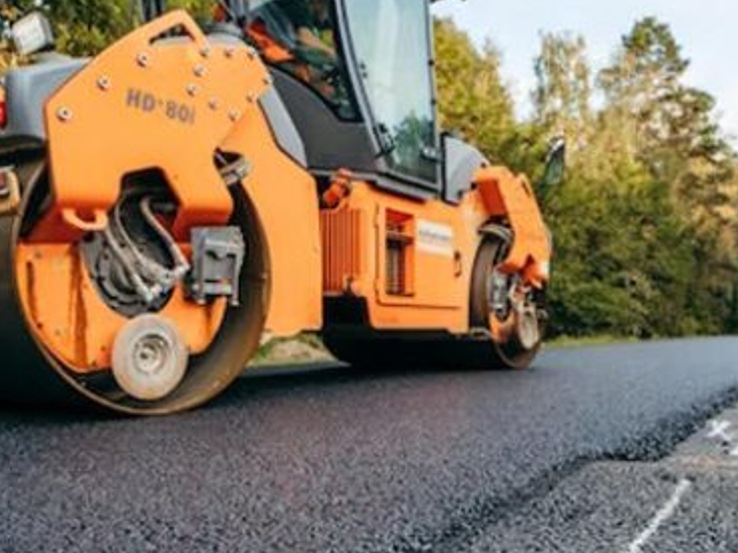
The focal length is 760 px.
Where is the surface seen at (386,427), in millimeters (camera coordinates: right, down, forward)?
(83, 642, 3239)

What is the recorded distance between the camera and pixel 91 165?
3194 mm

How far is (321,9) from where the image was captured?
490cm

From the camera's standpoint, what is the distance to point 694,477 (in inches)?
89.8

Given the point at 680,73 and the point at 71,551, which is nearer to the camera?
the point at 71,551

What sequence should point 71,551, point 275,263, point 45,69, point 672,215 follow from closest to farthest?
point 71,551 < point 45,69 < point 275,263 < point 672,215

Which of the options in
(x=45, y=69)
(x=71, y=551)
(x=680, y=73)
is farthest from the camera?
(x=680, y=73)

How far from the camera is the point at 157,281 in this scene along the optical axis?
3665 mm

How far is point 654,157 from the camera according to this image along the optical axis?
3036 cm

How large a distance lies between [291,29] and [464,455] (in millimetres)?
3250

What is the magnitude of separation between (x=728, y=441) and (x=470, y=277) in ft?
10.7

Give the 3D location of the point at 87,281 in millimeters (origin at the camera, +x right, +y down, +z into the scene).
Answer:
(-1157, 26, 3419)

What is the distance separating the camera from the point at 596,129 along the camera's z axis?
2579cm

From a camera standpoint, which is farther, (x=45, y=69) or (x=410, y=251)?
(x=410, y=251)

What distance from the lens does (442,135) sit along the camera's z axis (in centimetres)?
600

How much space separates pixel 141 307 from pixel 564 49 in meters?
24.2

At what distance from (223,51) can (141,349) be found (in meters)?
1.47

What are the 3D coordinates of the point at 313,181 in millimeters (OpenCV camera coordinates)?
(-293, -542, 4490)

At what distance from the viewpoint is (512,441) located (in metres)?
2.88

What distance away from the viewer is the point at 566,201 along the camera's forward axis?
64.4 feet

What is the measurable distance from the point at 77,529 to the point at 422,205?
160 inches

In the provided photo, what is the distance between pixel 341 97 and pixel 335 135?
0.25 meters

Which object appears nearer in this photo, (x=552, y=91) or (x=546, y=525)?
(x=546, y=525)
